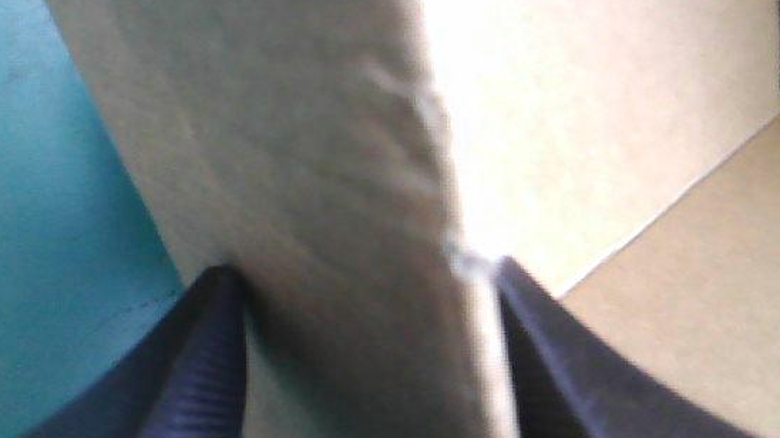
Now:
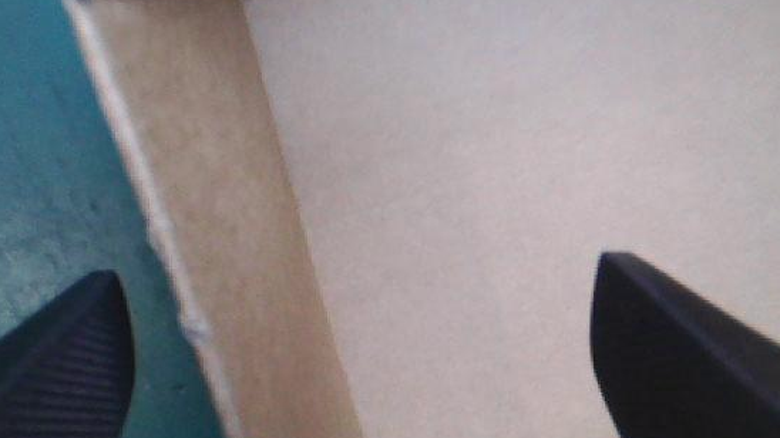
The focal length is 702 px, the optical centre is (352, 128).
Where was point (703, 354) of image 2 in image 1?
on the gripper
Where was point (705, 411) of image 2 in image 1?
on the gripper
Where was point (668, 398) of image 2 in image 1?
on the gripper
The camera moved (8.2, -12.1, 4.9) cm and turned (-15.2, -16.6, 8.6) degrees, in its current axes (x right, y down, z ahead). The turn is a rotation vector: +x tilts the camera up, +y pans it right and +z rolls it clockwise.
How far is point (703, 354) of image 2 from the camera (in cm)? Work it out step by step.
In image 1: it moves with the camera, so can't triangulate
Depth ≈ 8.6 cm
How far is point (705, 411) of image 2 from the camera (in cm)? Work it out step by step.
In image 1: it moves with the camera, so can't triangulate
Depth ≈ 8.6 cm
